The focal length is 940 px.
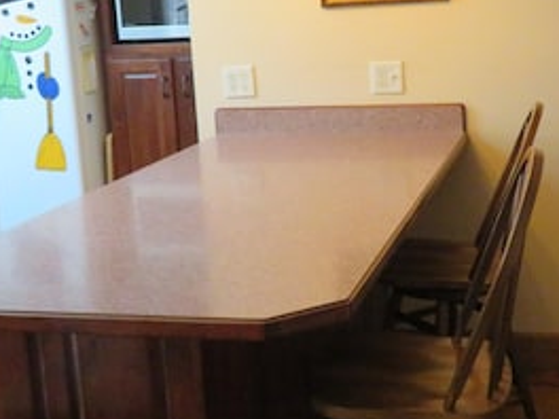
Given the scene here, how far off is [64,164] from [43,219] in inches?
74.5

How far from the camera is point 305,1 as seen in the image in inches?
123

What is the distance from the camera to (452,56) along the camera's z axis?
3.03m

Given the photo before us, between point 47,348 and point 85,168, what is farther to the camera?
point 85,168

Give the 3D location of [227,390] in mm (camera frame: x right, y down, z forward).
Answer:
(-94, 336, 1802)

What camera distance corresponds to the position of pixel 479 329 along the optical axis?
165 centimetres

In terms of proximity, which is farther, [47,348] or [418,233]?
[418,233]

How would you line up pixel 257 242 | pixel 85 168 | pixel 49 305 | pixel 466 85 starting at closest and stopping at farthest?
pixel 49 305 → pixel 257 242 → pixel 466 85 → pixel 85 168

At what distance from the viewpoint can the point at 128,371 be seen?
1.73m

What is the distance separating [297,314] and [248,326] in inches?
3.0

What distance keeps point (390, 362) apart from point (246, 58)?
1581mm

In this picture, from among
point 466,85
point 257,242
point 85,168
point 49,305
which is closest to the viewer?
point 49,305

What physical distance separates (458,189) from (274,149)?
2.17ft

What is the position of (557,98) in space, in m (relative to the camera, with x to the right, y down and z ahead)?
(0.90, -0.36, 2.95)

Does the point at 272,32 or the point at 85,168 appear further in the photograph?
the point at 85,168

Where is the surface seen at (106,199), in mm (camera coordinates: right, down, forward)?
(-417, -26, 2349)

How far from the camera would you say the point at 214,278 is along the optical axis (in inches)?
64.5

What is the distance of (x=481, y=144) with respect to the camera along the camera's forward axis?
3063 mm

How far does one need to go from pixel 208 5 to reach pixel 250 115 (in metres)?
0.41

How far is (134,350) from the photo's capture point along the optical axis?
171cm

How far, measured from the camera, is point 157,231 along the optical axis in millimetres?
2003

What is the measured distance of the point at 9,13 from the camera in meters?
3.97

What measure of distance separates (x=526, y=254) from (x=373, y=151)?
74 centimetres
